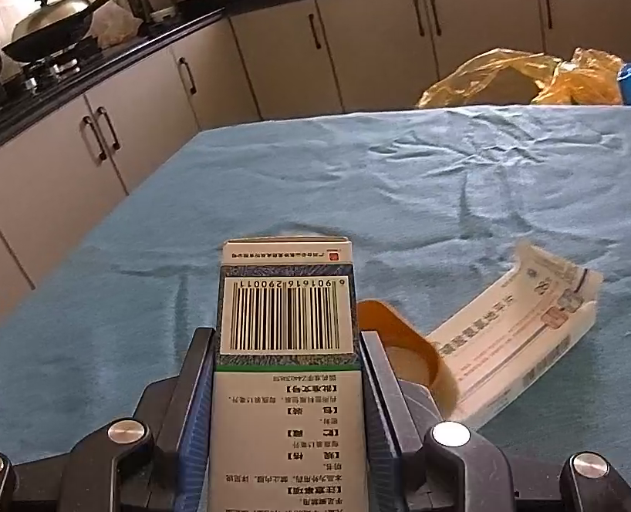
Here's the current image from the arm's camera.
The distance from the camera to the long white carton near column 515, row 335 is 8.5 inches.
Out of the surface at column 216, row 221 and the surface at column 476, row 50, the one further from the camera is the surface at column 476, row 50.
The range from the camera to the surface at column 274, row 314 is 4.5 inches.
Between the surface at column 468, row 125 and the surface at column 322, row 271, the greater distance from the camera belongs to the surface at column 468, row 125.
